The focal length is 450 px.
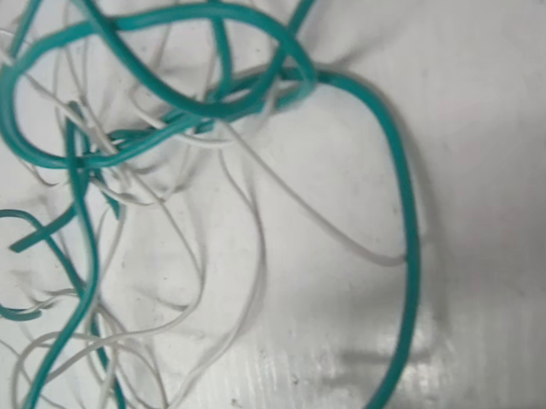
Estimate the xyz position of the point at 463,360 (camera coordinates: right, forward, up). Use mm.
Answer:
(40, 91, -30)

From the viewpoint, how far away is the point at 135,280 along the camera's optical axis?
0.158m

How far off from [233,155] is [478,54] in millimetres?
65

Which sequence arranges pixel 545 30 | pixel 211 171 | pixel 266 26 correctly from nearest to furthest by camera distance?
pixel 545 30
pixel 266 26
pixel 211 171

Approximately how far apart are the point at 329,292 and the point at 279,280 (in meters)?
0.015

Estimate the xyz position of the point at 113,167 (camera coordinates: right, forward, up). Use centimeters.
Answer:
(-5.4, 15.3, 1.1)

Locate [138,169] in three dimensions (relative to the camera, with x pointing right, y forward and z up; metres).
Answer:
(-0.045, 0.151, 0.011)

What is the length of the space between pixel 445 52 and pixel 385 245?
3.9cm

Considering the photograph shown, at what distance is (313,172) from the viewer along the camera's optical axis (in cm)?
10.8

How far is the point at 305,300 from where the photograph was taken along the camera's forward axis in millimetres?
113

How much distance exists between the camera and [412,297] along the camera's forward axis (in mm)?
95

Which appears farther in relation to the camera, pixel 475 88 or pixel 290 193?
pixel 290 193

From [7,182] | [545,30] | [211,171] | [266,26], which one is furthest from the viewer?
[7,182]

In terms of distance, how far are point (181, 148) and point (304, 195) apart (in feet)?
0.153

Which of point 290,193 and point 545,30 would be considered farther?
point 290,193

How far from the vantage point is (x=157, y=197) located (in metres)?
0.145

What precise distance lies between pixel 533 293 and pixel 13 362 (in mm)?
248

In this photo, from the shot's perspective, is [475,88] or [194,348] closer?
[475,88]

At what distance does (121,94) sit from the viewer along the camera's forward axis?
150mm

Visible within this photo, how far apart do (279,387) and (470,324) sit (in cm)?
5.6

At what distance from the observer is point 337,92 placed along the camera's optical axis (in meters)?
0.102

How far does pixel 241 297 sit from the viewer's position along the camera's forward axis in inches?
5.01

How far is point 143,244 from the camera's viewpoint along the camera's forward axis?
15.4 cm
